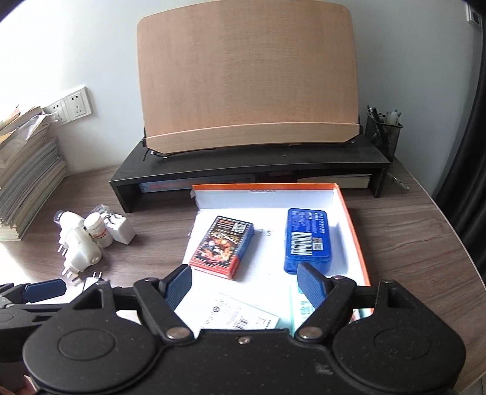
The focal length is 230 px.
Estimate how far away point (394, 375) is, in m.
0.033
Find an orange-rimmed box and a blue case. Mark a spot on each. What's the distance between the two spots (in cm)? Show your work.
Orange-rimmed box: pixel (260, 283), depth ≈ 27.0 cm
Blue case: pixel (307, 240), depth ≈ 27.1 cm
Difference across the image ≈ 7.8 cm
Depth difference = 27.1 - 27.0 = 0.1 cm
Total distance = √(difference across the image² + depth difference²) = √(7.8² + 0.1²) = 7.8 cm
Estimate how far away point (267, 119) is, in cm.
35.8
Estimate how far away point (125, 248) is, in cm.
33.0
